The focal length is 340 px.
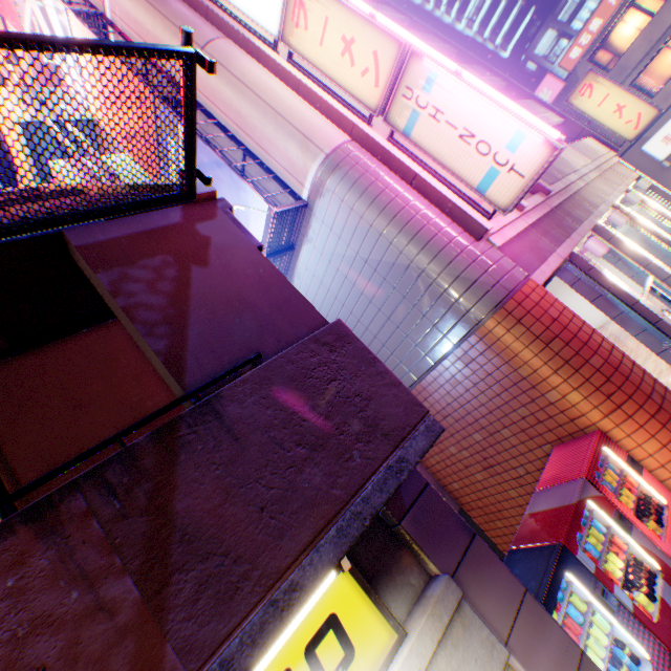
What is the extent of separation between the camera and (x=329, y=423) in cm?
229

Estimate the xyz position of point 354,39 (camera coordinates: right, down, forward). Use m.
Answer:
(0.40, -6.17, 6.99)

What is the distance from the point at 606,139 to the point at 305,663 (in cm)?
2050

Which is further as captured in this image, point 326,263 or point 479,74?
point 479,74

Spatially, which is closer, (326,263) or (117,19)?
(326,263)

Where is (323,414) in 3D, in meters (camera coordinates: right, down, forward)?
(-0.08, 0.54, 2.31)

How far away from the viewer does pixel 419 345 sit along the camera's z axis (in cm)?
715

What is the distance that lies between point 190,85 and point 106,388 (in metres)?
2.71

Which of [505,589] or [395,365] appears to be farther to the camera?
[395,365]

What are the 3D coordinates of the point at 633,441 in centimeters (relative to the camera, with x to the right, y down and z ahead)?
(462, 165, 519)

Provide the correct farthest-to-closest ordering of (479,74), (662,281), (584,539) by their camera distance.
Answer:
(479,74) → (662,281) → (584,539)

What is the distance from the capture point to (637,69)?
19844 mm

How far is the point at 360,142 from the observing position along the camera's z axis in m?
7.01

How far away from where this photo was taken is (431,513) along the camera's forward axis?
10.2 ft

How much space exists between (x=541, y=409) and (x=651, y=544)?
7.04 ft

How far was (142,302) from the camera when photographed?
250 cm

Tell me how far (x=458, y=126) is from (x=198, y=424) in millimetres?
7047

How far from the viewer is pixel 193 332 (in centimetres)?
249

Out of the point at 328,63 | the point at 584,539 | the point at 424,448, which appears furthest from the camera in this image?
the point at 328,63

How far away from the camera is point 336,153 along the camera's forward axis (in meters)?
6.90

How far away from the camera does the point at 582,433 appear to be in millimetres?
5590

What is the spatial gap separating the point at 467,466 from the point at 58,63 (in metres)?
16.3

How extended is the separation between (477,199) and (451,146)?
141cm
